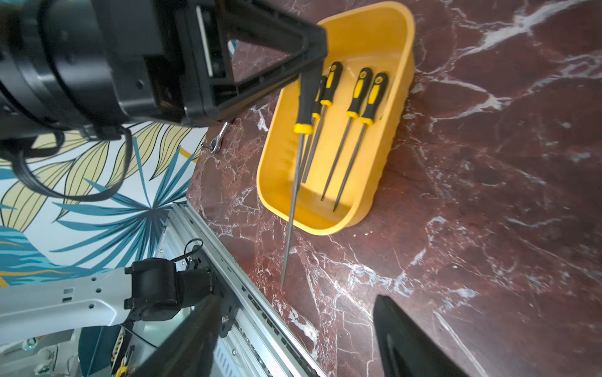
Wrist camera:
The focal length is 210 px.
What is the depth separation between the surface at (x=49, y=127) and the surface at (x=216, y=362), the farther of the two, in m? No need to be exact.
=> 0.28 m.
What is the depth separation between the surface at (x=537, y=172) and the surface at (x=468, y=48), the farther of the two, in m? No need to be exact.
=> 0.05 m.
What's the depth to the surface at (x=325, y=150), in m? No need to be exact.
=> Roughly 0.32 m from the viewpoint.
Please report the distance between the lens and the surface at (x=318, y=263). Use m. No need to be exact.
=> Around 0.30 m.
What is the depth value of the surface at (x=336, y=257), in m? No need to be exact.
=> Approximately 0.28 m.
Between the surface at (x=216, y=362) and the surface at (x=537, y=172), what's the distance, in m? No need to be exact.
=> Around 0.52 m, point to point.
